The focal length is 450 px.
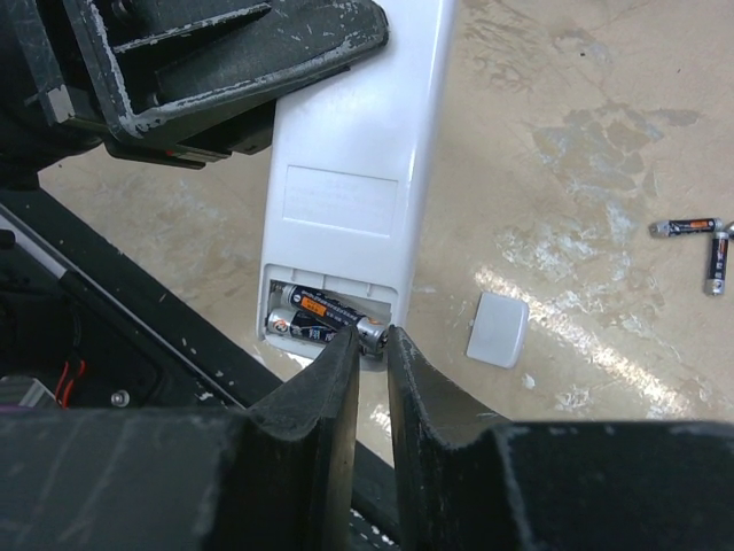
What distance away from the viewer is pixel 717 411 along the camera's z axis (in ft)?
0.97

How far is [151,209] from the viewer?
15.03 inches

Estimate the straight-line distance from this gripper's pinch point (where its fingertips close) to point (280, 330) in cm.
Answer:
3.5

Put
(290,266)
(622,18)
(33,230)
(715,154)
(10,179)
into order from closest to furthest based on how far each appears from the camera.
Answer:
(290,266) → (10,179) → (715,154) → (622,18) → (33,230)

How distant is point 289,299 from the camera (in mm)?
159

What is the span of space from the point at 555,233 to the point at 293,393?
286mm

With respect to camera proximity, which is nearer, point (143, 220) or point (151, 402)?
point (151, 402)

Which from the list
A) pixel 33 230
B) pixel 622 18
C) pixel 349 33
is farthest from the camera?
pixel 33 230

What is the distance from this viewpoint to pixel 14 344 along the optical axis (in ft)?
1.01

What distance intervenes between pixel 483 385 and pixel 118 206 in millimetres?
337

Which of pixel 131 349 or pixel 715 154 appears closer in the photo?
pixel 715 154

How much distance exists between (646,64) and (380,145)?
11.92 inches

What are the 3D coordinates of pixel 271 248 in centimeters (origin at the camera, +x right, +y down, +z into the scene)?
(-3.6, -1.2, 15.5)

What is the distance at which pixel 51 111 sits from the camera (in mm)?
127

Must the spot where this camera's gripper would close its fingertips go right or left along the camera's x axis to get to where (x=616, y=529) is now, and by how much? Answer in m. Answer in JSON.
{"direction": "right", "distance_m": 0.017}

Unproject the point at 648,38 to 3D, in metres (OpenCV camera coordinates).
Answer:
(0.204, -0.183, 0.334)

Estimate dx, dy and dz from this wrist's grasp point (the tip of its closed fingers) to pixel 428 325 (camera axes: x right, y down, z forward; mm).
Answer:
(40, 14, 184)

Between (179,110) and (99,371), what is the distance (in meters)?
0.31

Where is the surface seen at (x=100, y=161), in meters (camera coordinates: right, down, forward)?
(-0.245, -0.108, 0.396)

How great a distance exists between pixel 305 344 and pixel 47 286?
13.27 inches

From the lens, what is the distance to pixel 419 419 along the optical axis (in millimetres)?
74

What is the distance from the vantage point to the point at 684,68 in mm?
327

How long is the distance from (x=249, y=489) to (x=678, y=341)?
1.131 ft

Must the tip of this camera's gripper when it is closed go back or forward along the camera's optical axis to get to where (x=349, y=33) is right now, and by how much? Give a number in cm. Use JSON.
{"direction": "back", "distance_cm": 2.0}

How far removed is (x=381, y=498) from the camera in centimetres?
32.3

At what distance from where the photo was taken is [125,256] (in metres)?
0.38
